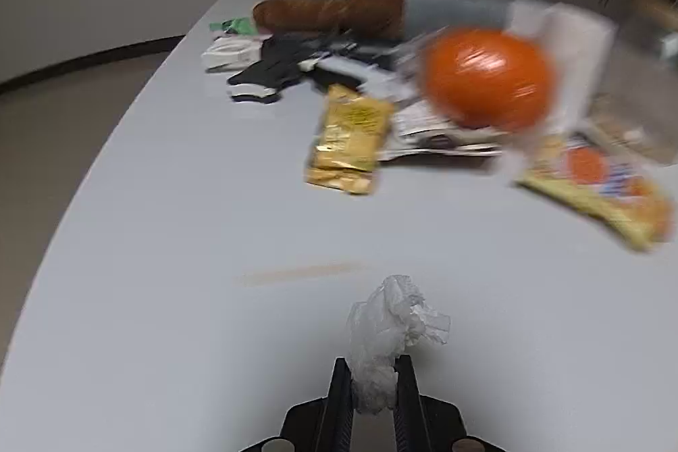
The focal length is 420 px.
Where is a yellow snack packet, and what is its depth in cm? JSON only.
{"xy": [349, 141], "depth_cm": 23.5}
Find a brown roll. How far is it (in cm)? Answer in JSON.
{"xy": [332, 13], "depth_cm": 32.9}
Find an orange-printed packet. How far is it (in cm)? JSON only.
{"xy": [602, 188], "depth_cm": 24.5}
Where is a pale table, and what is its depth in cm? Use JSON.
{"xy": [170, 307], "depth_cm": 18.0}
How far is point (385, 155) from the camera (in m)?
0.249
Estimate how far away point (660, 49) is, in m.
0.259
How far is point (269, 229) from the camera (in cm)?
21.8
